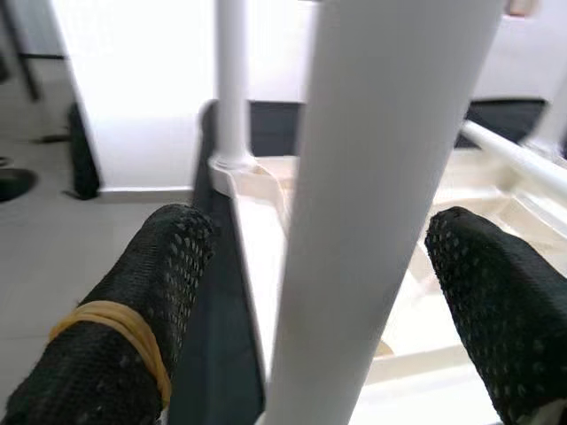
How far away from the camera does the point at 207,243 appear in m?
0.090

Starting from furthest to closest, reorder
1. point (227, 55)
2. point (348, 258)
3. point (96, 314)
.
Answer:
point (227, 55), point (348, 258), point (96, 314)

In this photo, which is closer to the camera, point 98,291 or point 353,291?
point 98,291

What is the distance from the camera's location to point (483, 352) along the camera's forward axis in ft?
0.238

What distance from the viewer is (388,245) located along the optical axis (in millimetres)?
84

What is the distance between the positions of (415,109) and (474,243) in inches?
1.36

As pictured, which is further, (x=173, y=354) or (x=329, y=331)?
(x=329, y=331)

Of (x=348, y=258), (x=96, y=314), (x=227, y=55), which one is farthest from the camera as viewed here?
(x=227, y=55)

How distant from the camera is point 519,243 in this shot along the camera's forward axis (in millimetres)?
77

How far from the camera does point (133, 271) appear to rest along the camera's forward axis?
0.066 metres

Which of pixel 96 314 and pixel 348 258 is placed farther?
pixel 348 258

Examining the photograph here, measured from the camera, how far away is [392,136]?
0.223ft

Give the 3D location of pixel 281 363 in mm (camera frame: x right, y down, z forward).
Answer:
(0, 50, 112)

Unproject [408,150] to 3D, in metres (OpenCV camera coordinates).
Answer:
(0.025, -0.010, 0.070)

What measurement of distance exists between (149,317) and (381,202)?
0.050 m

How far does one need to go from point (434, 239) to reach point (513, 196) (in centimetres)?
40.3

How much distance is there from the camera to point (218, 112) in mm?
410

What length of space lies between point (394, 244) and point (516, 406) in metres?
0.037

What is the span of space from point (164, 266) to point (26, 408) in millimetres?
29

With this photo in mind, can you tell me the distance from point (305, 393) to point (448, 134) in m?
0.086

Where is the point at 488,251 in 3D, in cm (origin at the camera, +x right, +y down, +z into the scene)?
(4.4, 1.0, 7.6)

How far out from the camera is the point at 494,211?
41.5 centimetres

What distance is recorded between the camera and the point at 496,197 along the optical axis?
1.390 ft
